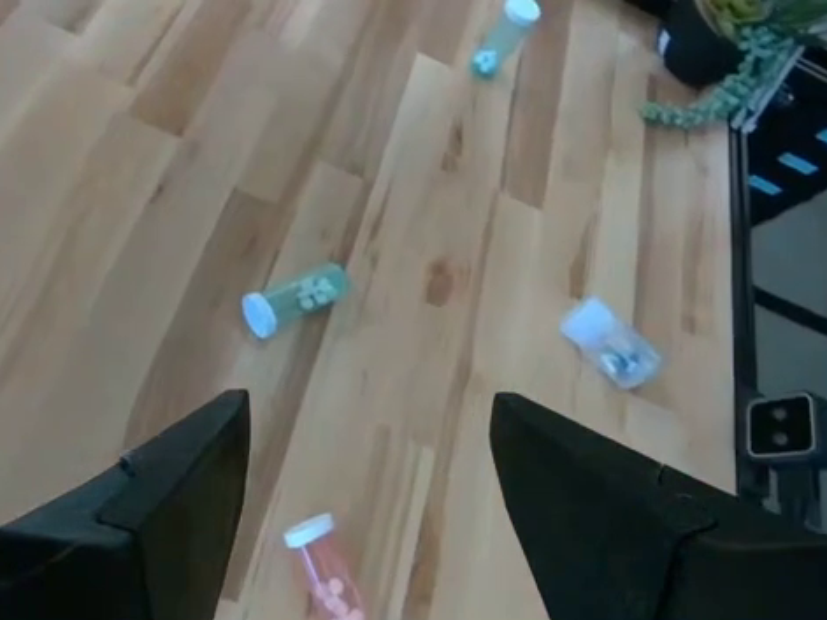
- If the small white bottle at column 617, row 350 were slid to the pink bottle at column 309, row 538, which way would it move in the image, down or up?
= down
- In the wrist camera image, does the small white bottle at column 617, row 350 need to be moved right or left to be at the pink bottle at column 309, row 538?
= left
- Does the small white bottle at column 617, row 350 span more than 2 centimeters in width? True or false?
= true
